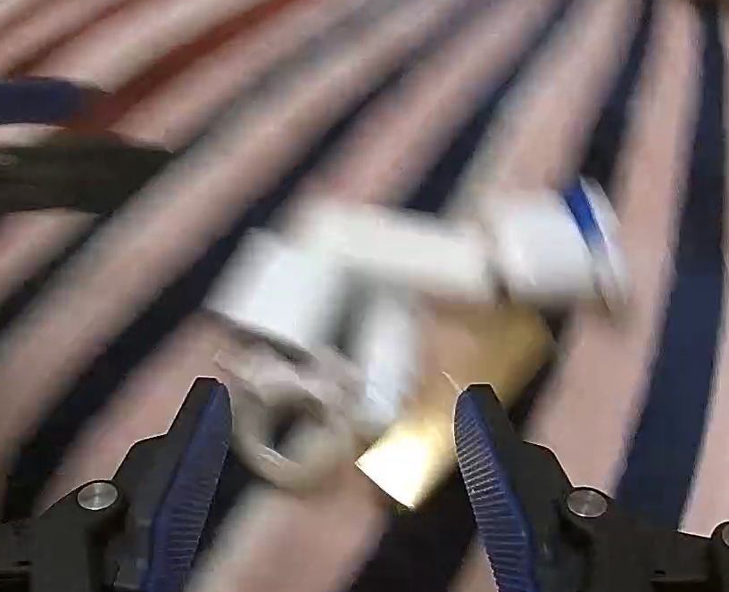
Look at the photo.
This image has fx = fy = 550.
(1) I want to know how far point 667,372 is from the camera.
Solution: about 8 inches
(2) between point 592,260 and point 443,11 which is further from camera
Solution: point 443,11
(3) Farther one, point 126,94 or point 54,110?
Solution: point 126,94
